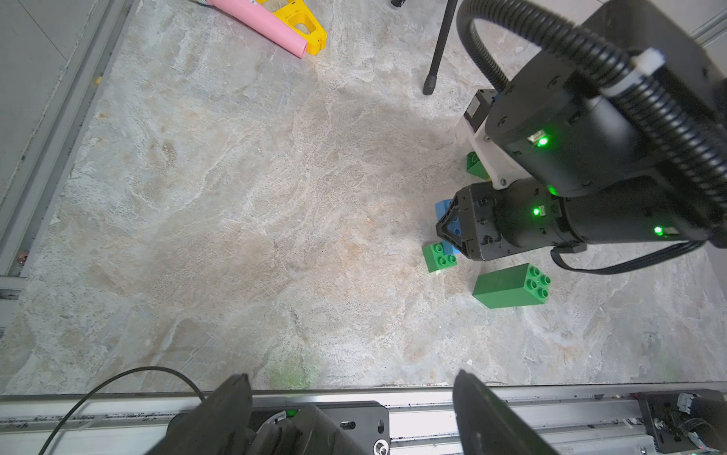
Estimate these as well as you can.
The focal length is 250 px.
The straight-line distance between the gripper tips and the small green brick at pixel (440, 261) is 0.244 m.
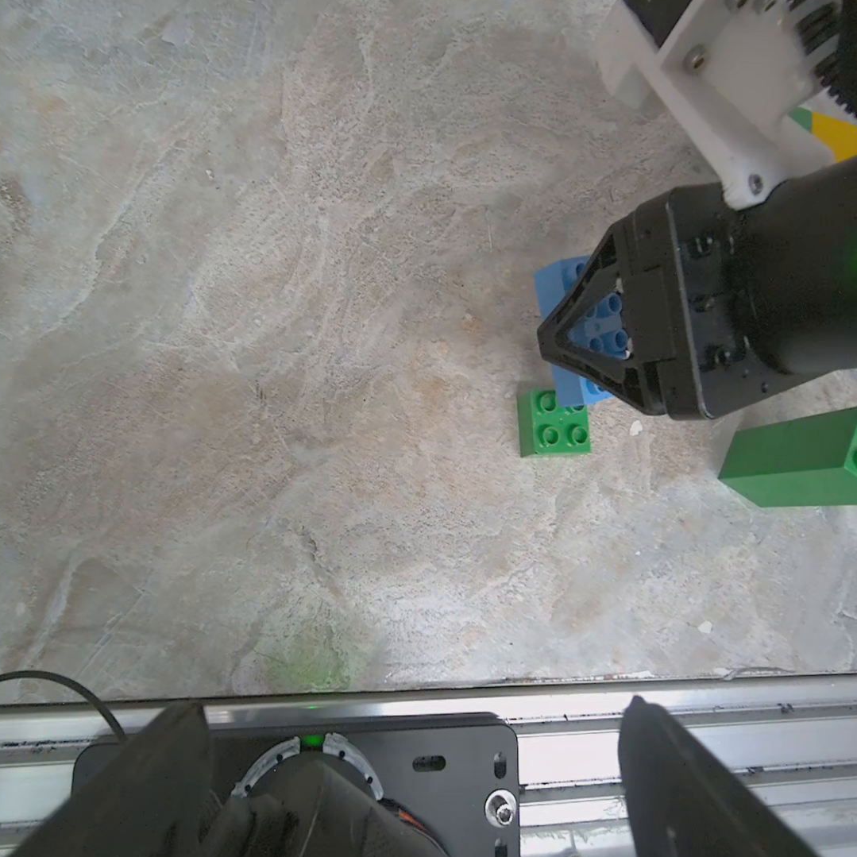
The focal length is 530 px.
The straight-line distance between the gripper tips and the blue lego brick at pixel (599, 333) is 0.197 m.
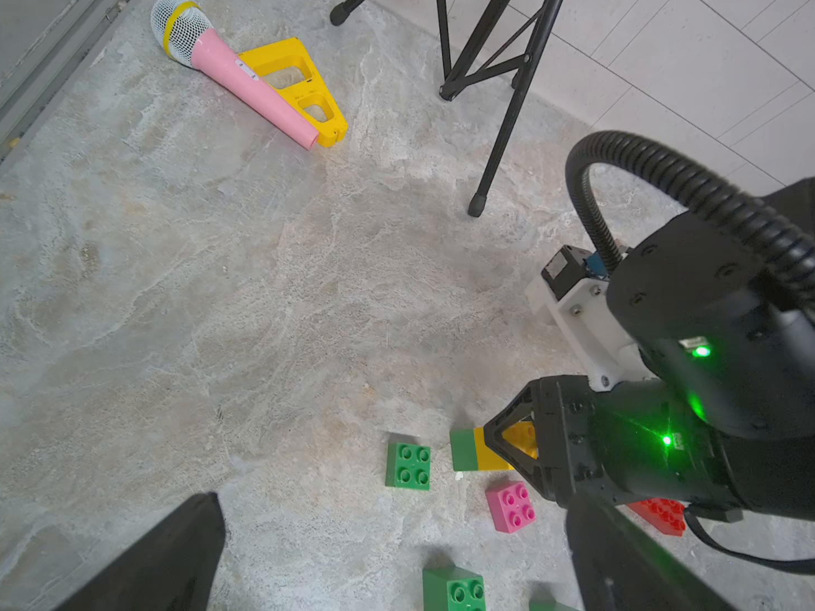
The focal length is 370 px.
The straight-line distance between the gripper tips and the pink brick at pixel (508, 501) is 0.280 m.
